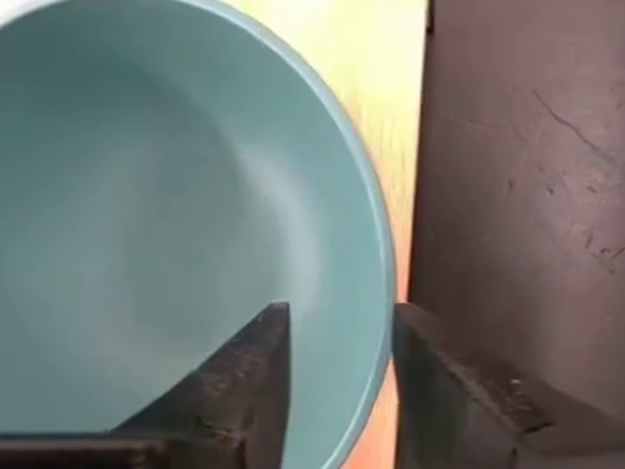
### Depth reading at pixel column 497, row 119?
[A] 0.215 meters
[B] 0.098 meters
A

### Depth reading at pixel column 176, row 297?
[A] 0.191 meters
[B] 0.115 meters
A

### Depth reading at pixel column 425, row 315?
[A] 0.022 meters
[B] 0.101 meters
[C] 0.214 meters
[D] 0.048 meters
B

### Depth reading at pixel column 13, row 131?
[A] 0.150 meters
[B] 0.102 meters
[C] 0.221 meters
A

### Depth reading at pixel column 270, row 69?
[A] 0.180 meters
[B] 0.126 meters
B

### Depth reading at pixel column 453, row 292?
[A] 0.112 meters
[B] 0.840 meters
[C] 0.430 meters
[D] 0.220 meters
D

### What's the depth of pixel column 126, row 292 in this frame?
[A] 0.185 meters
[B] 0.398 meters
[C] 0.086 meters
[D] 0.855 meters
A

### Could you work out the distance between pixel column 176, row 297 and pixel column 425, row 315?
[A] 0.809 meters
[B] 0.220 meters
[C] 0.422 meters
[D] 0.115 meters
D

